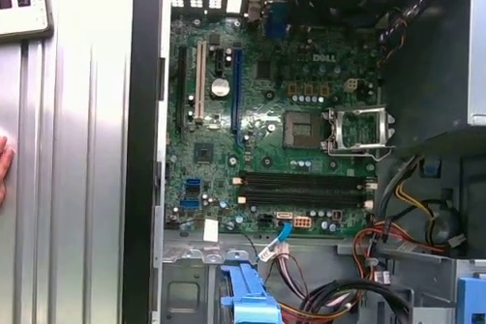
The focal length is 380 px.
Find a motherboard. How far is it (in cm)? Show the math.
Position in the image: (257, 162)
Opposite edges: (269, 232), (277, 31)
Span in pixels = √((277 - 269)² + (232 - 31)²) = 201 px
True span ≈ 23.4 cm
Distance = focal length · true span / span in pixels = 380 · 23.4 / 201 = 44.2 cm
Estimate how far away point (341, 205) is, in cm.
44.3
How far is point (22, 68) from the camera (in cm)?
44.6
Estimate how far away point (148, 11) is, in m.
0.279
